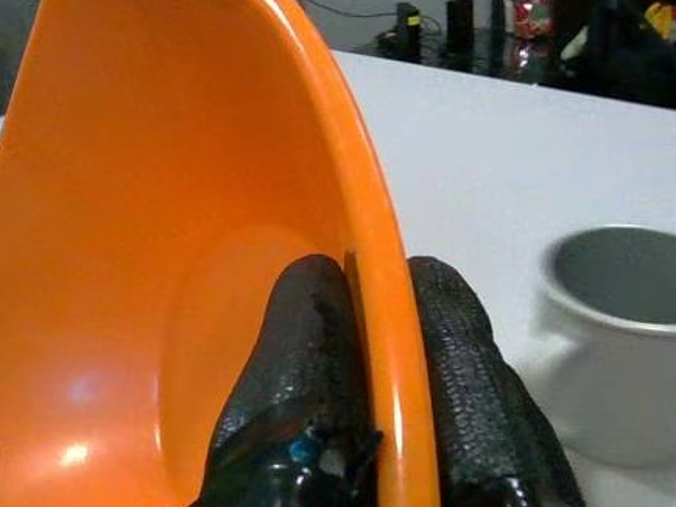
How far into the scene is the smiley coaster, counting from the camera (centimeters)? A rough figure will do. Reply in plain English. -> There isn't a smiley coaster in this view.
The point at (5, 281) — depth (centimeters)? A rough figure will do. Reply in plain English. -> Maybe 19 cm.
Looking at this photo, what's the depth of the point at (573, 320) (centimeters)? A rough figure will do. Reply in plain English. -> Close to 27 cm.
Do you see a grey cup anywhere? Answer yes or no. -> Yes
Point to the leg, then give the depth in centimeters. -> I can't spot any leg.
